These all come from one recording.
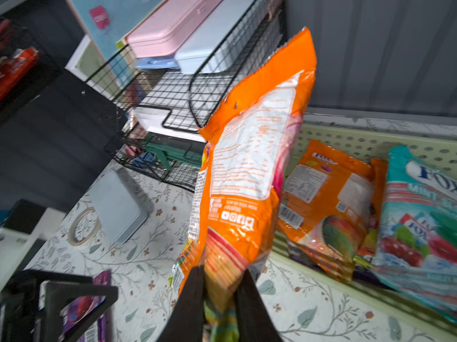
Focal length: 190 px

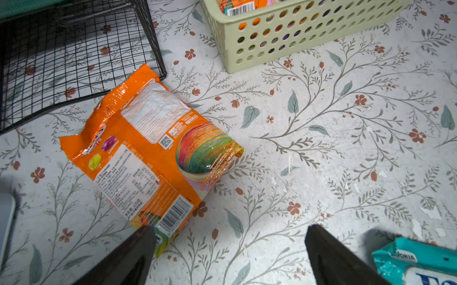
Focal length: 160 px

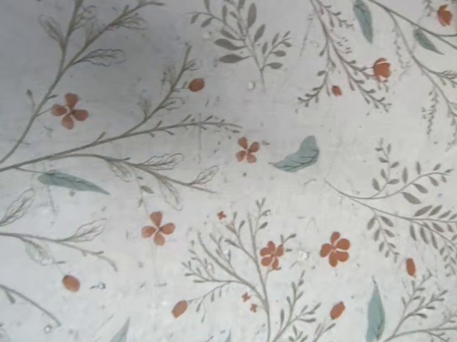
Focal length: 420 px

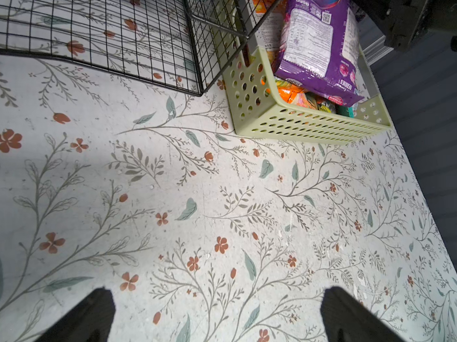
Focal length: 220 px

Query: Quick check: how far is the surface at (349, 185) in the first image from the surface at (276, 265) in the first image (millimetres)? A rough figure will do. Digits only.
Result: 160
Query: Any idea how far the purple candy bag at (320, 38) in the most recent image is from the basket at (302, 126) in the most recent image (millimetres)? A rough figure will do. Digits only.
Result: 102
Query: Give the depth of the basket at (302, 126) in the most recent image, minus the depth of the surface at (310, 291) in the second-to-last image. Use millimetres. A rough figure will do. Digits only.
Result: 82
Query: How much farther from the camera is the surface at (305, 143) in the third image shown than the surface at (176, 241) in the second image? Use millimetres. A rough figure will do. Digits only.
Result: 47
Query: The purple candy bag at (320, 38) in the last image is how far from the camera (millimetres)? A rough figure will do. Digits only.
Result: 284
